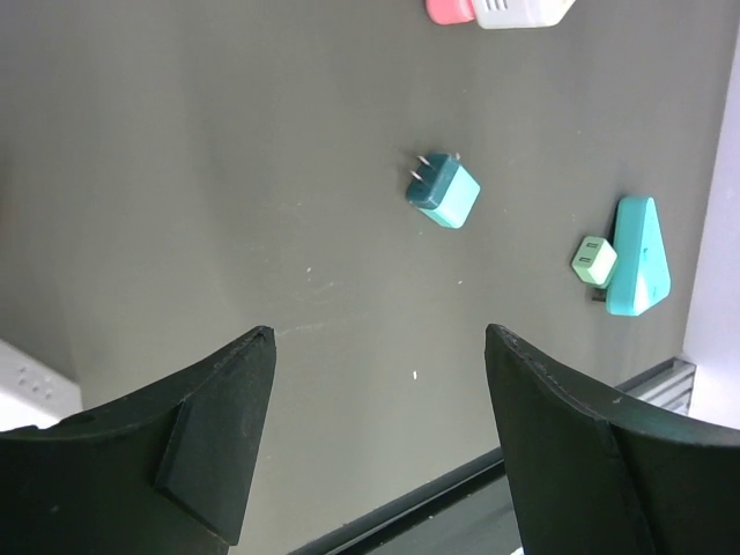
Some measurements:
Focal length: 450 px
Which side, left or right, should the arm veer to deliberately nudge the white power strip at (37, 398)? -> Left.
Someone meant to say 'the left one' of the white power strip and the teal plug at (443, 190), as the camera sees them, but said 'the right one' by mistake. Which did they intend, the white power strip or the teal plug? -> The white power strip.
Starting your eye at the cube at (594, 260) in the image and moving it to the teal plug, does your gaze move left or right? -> Left.
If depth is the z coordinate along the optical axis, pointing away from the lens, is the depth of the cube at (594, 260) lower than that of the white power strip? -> No.
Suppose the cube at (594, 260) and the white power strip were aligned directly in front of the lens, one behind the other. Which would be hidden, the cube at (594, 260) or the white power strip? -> The cube.
